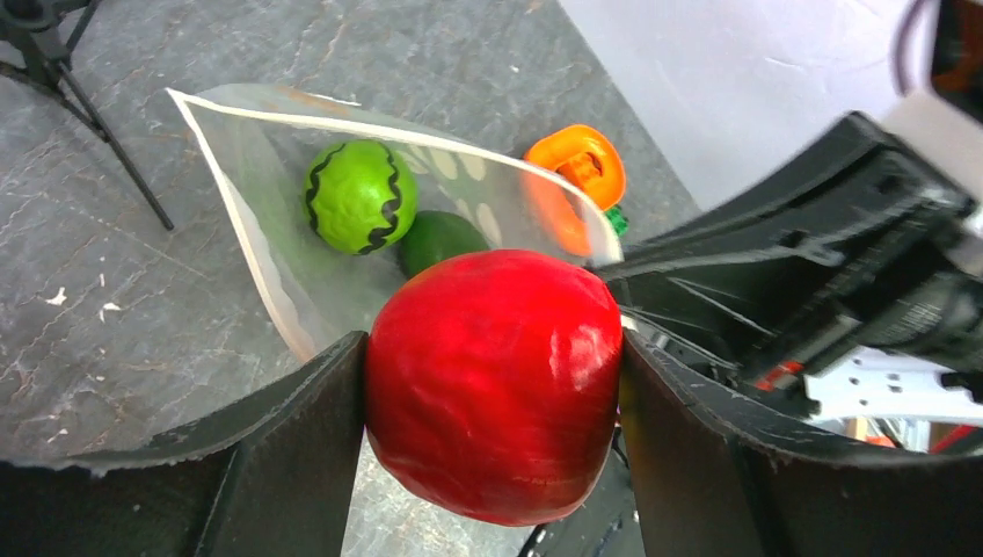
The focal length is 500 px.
For a two-finger grasp, how wide is the red round toy fruit? Roughly 63 mm.
From where this photo was taken, how far away is the red round toy fruit? Roughly 115 mm.
